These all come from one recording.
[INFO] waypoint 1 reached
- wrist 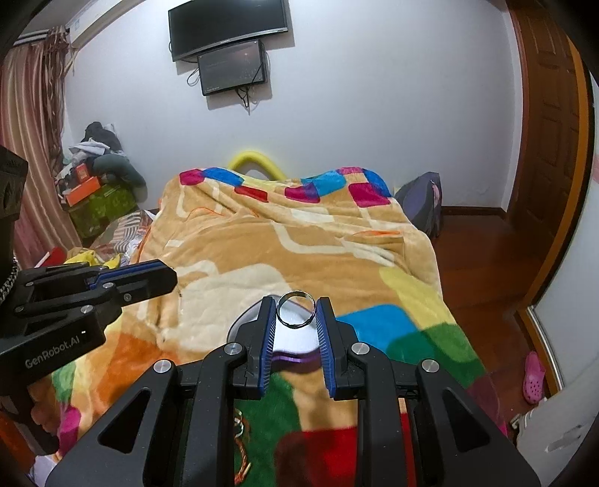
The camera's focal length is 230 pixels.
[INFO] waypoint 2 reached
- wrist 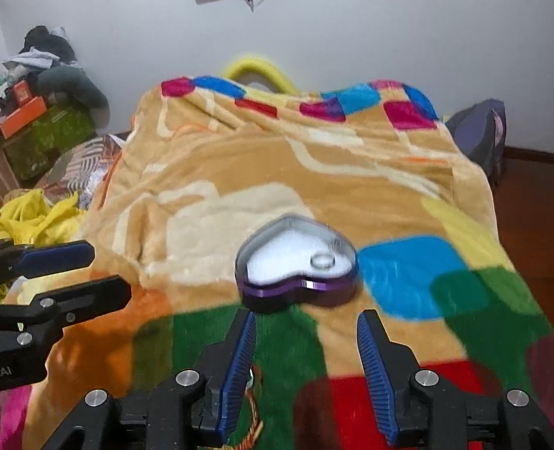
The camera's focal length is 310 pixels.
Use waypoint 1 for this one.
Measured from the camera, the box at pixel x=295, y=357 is 19.9 cm away.
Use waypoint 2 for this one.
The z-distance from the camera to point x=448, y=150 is 56.0 cm.
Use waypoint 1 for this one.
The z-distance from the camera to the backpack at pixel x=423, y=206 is 117.7 cm.
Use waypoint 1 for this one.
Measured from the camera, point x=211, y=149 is 136.0 cm away.
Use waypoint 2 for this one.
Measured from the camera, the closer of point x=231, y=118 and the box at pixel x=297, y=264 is the box at pixel x=297, y=264.
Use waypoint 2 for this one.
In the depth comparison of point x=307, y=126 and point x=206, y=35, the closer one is point x=307, y=126.
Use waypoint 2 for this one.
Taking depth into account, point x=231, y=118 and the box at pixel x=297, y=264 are 48.4 cm apart.
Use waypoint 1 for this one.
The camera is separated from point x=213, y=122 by 125.1 cm.
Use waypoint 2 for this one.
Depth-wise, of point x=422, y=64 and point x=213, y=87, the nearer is point x=213, y=87.
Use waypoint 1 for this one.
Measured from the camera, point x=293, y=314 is 22.9 cm away.
